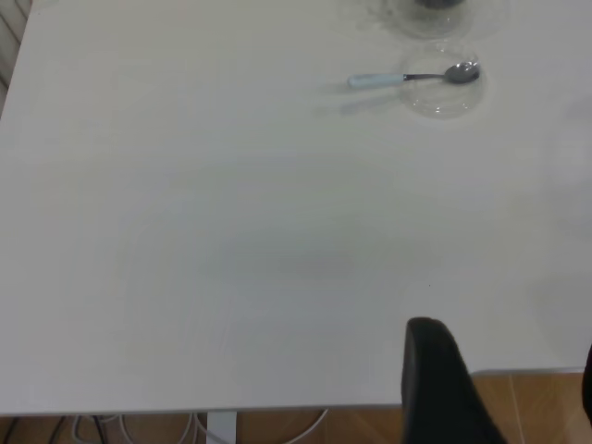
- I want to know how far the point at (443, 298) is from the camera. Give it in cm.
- 47.7 cm
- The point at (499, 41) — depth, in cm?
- 59.6 cm
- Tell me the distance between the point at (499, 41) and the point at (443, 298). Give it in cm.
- 29.4 cm
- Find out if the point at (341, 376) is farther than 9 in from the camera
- yes
